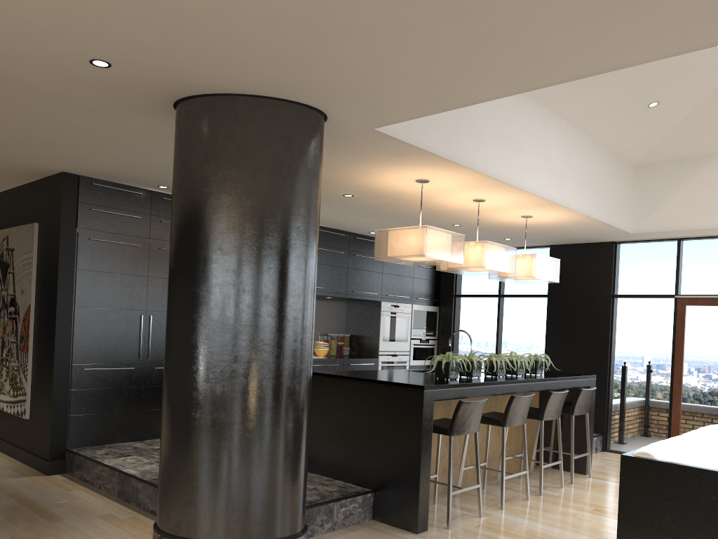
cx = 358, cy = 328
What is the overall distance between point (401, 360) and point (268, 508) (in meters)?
5.80

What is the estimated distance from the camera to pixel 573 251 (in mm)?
8392

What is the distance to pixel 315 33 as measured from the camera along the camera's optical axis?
2.70 metres

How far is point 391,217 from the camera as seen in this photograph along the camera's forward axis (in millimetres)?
7071

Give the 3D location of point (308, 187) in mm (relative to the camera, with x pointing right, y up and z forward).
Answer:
(-294, 826, 3626)

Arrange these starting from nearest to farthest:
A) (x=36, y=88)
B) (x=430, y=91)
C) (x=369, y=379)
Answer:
(x=430, y=91)
(x=36, y=88)
(x=369, y=379)

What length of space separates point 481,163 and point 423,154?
2.16 feet

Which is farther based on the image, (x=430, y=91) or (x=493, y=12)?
(x=430, y=91)

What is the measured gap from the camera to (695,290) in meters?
7.46

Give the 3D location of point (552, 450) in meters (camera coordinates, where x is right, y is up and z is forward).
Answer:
(2.05, -1.29, 6.57)

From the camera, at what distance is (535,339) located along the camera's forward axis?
884 centimetres

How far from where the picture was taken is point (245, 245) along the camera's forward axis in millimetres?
3478

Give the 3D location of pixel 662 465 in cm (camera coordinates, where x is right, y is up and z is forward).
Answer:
(182, -82, 372)

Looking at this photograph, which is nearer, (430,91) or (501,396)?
(430,91)

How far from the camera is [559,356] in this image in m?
8.48

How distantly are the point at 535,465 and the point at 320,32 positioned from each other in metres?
5.58

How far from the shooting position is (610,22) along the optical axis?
8.14 ft

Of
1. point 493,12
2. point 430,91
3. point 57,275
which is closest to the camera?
point 493,12

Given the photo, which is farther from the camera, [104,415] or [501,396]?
[501,396]

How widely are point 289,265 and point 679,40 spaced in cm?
217

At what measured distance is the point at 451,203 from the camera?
6.17 m

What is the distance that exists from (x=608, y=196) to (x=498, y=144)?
2.39m

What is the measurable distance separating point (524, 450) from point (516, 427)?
1.17 m
